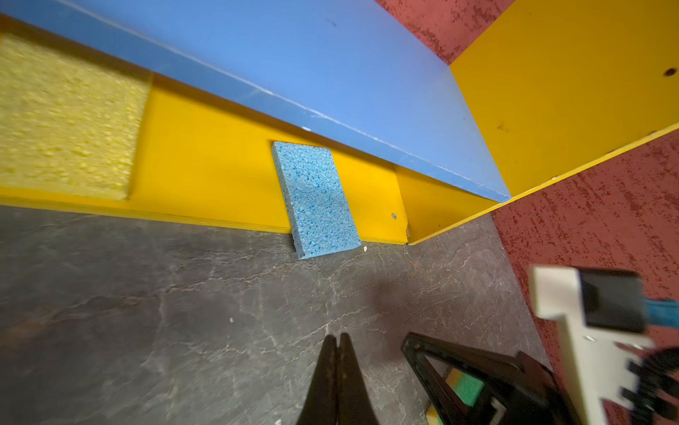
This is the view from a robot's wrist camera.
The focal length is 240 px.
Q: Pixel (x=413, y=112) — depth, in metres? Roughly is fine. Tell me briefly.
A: From where the picture was taken, pixel (x=413, y=112) is about 0.19 metres away.
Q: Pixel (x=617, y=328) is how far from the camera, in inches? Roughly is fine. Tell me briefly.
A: Pixel (x=617, y=328) appears at a camera distance of 5 inches.
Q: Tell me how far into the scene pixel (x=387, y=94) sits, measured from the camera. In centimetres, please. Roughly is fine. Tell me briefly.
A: The range from the camera to pixel (x=387, y=94) is 18 centimetres.
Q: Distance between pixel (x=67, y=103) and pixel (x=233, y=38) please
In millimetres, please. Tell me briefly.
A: distance from pixel (x=67, y=103) to pixel (x=233, y=38) is roughly 146 millimetres
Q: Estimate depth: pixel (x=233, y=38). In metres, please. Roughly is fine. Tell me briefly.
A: Relative to the camera, pixel (x=233, y=38) sits at a depth of 0.10 metres.
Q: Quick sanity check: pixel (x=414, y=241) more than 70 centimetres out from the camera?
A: no
